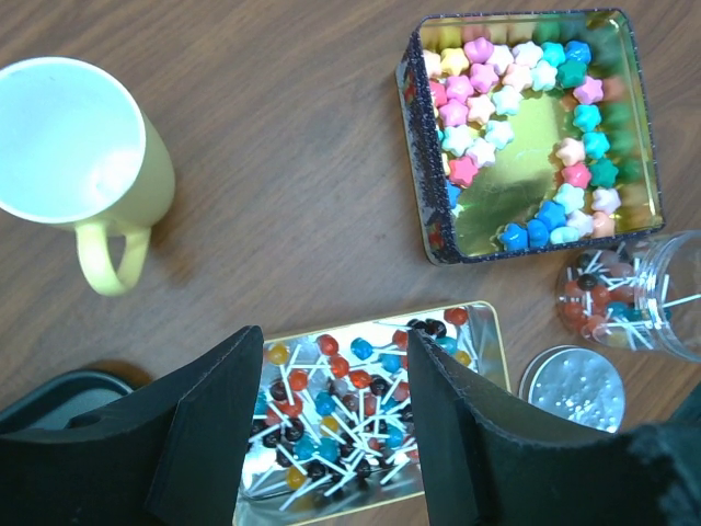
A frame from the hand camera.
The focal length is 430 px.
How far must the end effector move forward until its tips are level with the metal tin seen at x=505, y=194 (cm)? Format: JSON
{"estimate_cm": 19.1}
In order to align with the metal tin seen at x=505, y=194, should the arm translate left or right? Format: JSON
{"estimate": "right"}
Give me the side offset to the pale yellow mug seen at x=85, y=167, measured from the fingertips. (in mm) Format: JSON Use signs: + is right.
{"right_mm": -173}
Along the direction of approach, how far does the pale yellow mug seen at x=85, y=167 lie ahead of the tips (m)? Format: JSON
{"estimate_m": 0.159}
